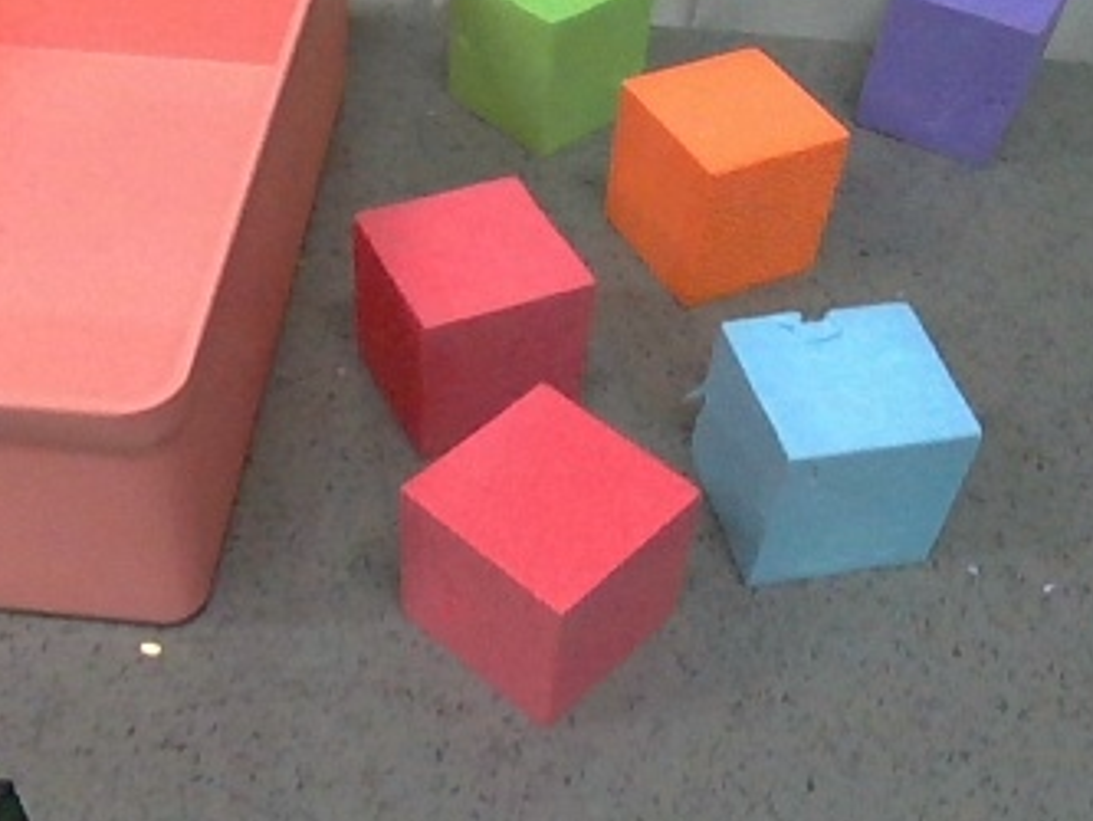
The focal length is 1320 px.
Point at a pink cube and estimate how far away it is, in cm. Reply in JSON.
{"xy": [549, 530], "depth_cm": 34.9}
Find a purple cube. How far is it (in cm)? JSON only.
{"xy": [969, 4], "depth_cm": 52.0}
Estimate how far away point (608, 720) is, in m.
0.38
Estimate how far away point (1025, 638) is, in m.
0.40
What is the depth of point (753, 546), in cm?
40.2
